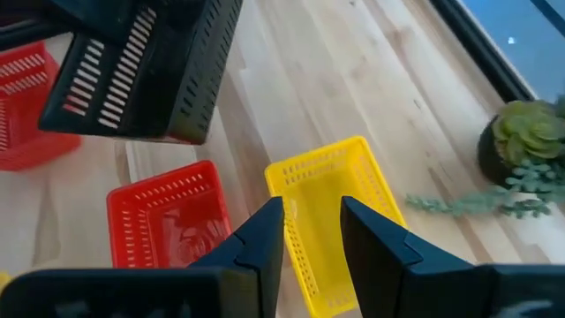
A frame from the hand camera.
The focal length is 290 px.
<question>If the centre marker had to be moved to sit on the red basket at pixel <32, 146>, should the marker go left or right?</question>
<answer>left</answer>
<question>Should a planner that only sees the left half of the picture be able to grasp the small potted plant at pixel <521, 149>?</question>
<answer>no</answer>
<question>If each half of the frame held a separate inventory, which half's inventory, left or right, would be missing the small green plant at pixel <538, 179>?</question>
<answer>left</answer>
